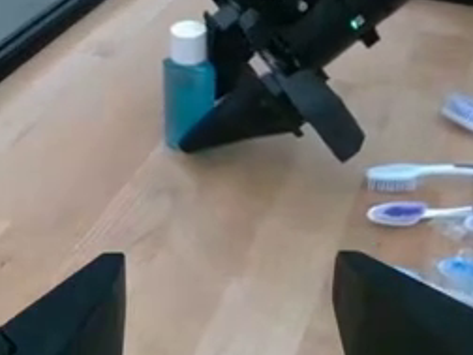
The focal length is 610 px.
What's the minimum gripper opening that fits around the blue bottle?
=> 3.2 cm.
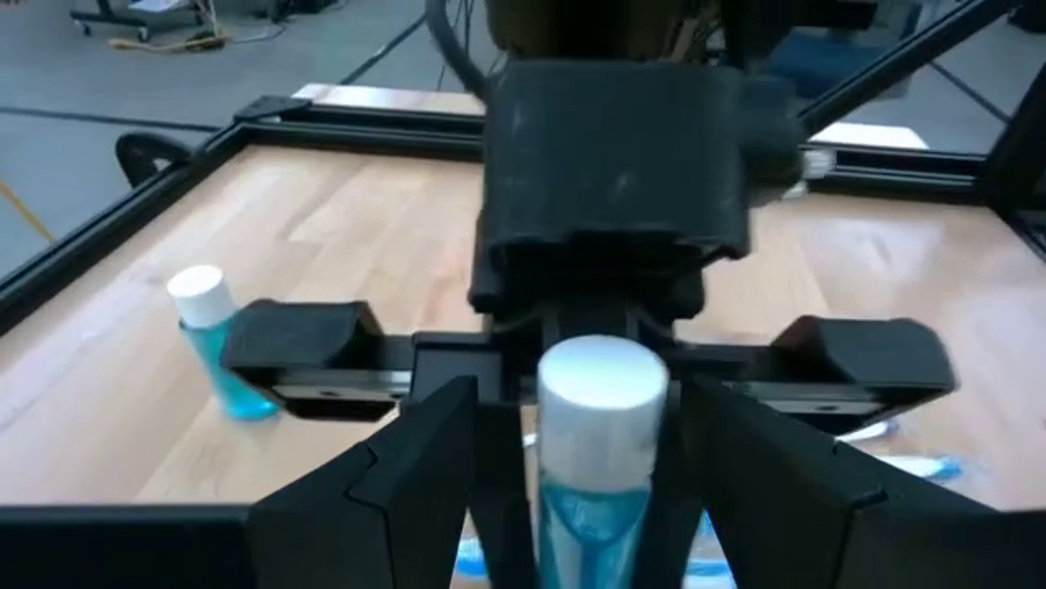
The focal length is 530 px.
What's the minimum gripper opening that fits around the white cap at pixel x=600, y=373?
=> 2.1 cm.
